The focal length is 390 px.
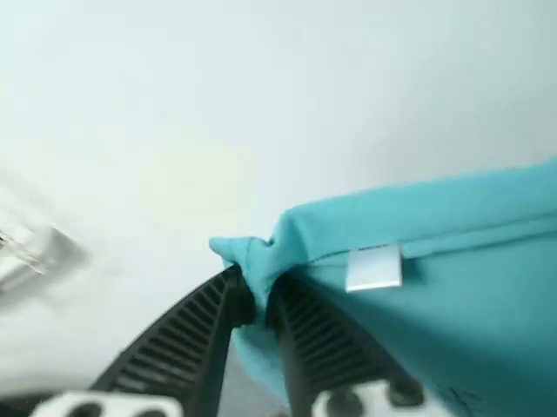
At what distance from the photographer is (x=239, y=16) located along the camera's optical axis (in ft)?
1.23

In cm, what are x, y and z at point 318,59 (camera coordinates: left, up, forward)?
(-4.1, 15.2, 39.9)

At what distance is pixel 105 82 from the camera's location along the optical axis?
0.40 meters

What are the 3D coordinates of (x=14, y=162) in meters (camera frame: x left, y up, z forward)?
(0.293, 0.052, 0.439)

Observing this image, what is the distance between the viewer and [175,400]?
0.07 metres

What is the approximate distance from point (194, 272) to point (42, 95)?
0.28m

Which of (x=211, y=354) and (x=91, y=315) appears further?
(x=91, y=315)

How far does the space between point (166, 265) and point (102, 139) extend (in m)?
0.19

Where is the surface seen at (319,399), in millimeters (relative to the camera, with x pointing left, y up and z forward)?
(-8, -36, 75)

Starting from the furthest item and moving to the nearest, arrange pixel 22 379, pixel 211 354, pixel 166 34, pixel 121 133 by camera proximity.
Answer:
pixel 22 379 → pixel 121 133 → pixel 166 34 → pixel 211 354

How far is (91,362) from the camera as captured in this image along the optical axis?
2.087 ft

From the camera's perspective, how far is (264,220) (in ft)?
1.65

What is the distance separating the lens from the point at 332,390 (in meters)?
0.08

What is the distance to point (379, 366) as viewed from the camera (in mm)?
84

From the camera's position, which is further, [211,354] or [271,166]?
[271,166]

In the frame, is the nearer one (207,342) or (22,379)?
(207,342)

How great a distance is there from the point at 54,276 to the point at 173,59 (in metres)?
0.34

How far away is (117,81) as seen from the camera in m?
0.40

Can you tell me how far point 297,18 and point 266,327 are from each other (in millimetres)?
335

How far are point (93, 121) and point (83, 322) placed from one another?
321 millimetres

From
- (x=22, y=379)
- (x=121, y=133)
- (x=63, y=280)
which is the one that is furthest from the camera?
(x=22, y=379)

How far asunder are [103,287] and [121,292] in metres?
0.03

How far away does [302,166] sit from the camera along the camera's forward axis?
464 mm
